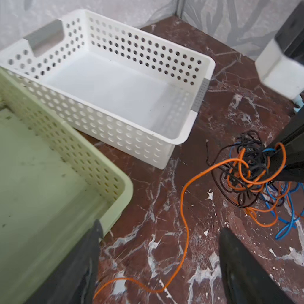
Measured from the camera, the white basket near x=122, y=93 is 395 millimetres away.
Centering the tool tip on the white basket near x=122, y=93 calls for a sideways translation of 70 millimetres left.
